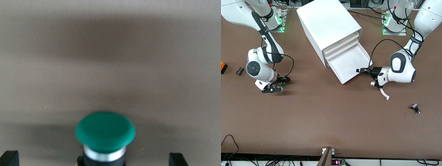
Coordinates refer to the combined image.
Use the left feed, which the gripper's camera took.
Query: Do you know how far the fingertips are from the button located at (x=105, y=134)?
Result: 18 mm
